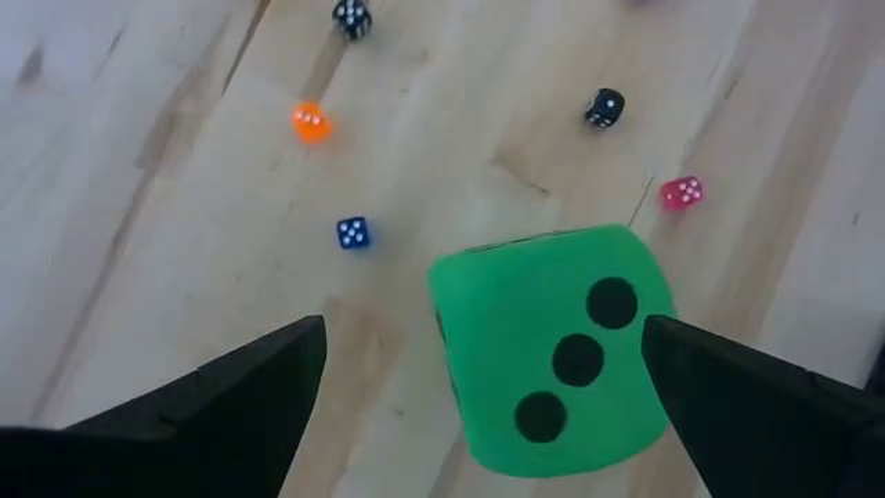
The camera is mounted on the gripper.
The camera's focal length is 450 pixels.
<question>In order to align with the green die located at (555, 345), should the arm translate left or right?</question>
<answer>Right, as far as I can tell.</answer>
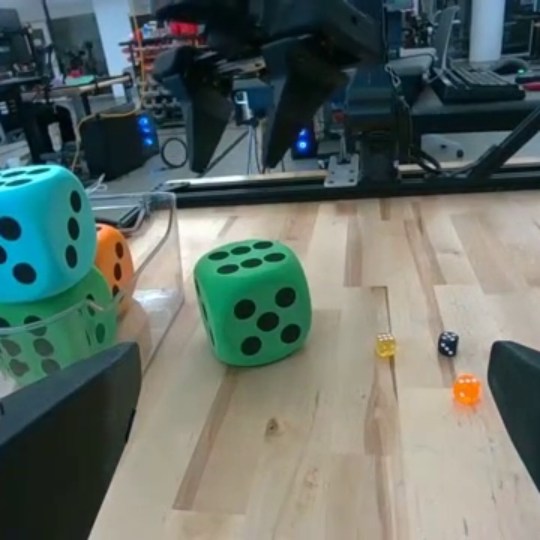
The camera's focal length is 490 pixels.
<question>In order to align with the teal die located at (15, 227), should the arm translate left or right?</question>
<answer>Left, as far as I can tell.</answer>
